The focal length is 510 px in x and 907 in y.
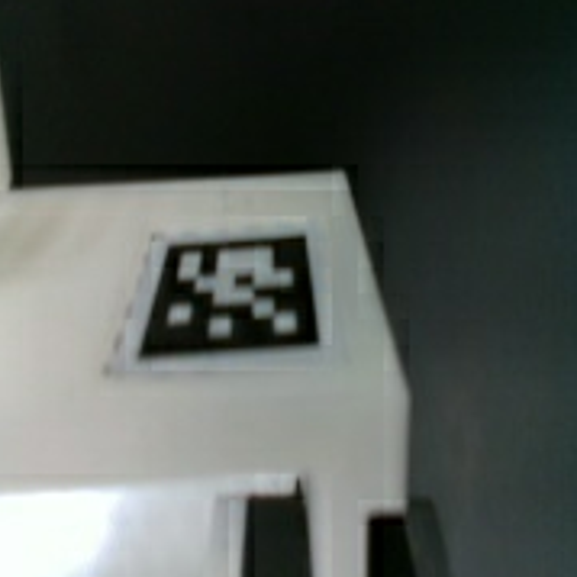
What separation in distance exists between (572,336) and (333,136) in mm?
61

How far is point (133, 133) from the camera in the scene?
103 millimetres

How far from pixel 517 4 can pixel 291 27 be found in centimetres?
4.5

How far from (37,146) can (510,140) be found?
0.321 ft

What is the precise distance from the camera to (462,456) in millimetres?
120

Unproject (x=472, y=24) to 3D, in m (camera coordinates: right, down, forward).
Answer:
(0.037, -0.030, 0.102)

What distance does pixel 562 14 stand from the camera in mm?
102

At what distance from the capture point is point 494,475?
122 millimetres

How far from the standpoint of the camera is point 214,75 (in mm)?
102

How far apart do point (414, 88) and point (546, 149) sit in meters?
0.03

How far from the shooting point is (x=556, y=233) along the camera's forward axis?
4.35 inches

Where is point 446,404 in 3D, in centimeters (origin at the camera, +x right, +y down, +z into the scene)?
(3.6, 1.5, 11.7)

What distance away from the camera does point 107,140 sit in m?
0.10

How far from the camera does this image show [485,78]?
104 mm

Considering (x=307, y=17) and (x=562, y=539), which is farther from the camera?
(x=562, y=539)

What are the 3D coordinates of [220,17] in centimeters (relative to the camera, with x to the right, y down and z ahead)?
(-1.3, -3.0, 10.0)

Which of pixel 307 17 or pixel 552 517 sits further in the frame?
pixel 552 517

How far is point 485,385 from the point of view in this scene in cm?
11.7

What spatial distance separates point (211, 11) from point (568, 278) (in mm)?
84

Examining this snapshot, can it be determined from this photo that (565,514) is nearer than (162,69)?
No
